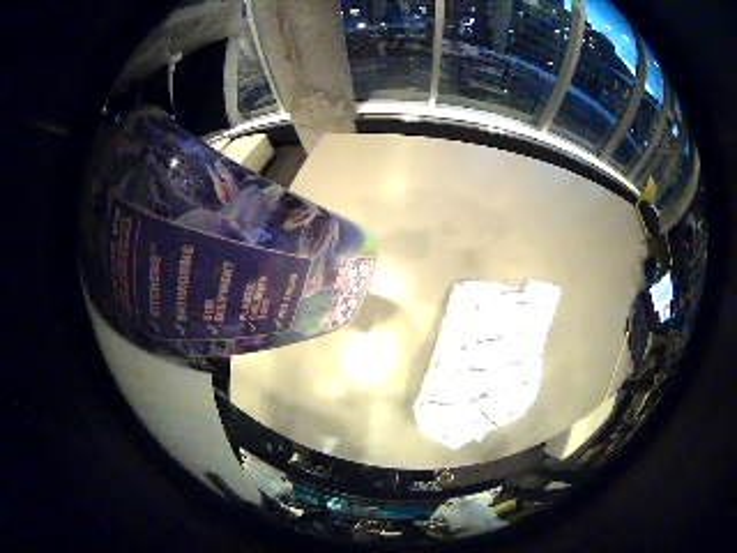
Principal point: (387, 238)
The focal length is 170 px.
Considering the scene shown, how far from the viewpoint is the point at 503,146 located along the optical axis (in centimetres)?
147.9

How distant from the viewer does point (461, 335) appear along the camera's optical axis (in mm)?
247

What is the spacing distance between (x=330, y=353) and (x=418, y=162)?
1.782ft

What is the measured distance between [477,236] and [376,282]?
0.26 m

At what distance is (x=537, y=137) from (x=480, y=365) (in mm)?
2021

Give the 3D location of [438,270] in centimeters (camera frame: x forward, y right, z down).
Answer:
(35.7, 9.9, 8.1)

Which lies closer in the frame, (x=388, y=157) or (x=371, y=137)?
(x=388, y=157)

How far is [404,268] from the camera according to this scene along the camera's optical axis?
1.190ft

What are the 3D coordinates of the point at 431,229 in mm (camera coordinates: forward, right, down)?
(403, 93, -7)

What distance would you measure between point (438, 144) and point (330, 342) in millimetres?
644

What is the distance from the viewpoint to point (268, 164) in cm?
148.9

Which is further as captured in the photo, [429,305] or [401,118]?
[401,118]

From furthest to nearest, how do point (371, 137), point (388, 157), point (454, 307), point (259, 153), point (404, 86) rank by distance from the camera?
1. point (404, 86)
2. point (259, 153)
3. point (371, 137)
4. point (388, 157)
5. point (454, 307)

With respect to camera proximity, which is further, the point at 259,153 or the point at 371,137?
the point at 259,153

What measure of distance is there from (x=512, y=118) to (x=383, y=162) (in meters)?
1.83

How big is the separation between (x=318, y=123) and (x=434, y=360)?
5.062 feet

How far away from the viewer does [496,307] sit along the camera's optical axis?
25.7 centimetres

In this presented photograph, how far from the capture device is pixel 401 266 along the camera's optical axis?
0.36m

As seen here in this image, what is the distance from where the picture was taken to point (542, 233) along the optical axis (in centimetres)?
38.2

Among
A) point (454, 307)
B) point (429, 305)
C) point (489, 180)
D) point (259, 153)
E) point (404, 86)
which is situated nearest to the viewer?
point (454, 307)

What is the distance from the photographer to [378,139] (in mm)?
572

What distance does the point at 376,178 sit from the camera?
0.48 meters

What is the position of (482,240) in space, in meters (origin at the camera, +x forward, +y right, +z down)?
(0.383, 0.214, 0.020)
